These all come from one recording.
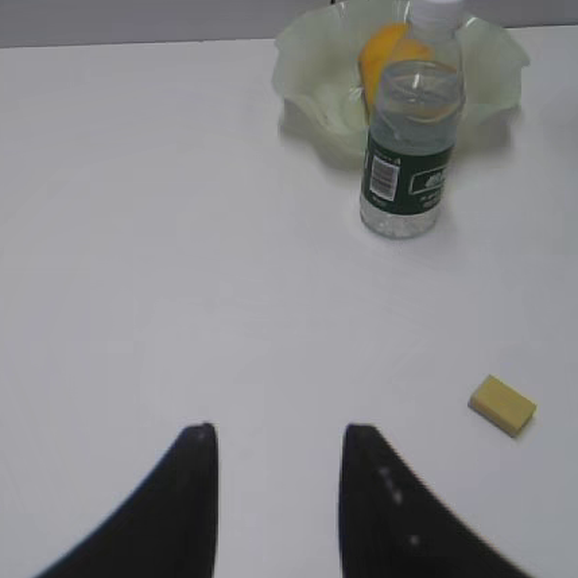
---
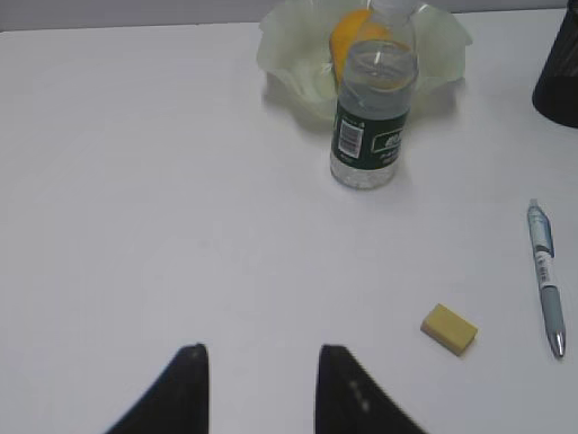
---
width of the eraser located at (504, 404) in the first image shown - 23 mm.
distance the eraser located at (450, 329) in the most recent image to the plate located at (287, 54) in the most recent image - 345 mm.
